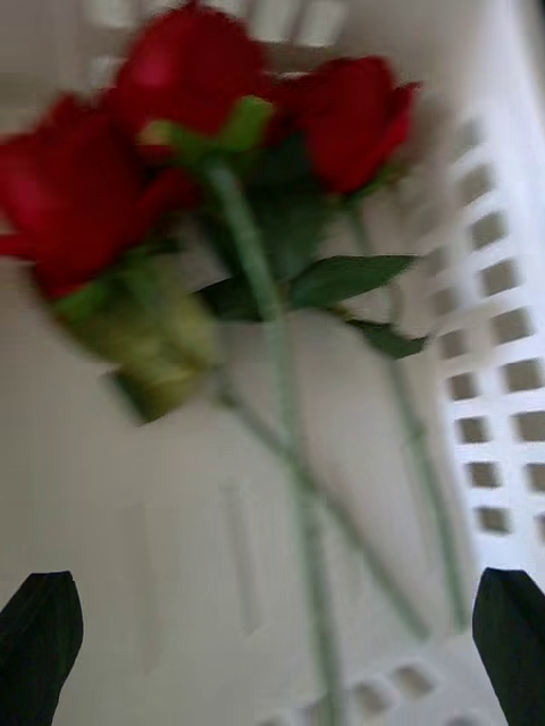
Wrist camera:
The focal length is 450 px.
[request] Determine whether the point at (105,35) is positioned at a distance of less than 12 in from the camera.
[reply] Yes
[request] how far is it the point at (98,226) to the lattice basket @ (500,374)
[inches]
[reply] 8.1 in
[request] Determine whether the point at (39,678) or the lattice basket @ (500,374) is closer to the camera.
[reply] The point at (39,678)
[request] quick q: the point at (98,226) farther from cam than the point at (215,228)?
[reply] No
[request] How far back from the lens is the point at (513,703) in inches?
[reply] 3.2 in
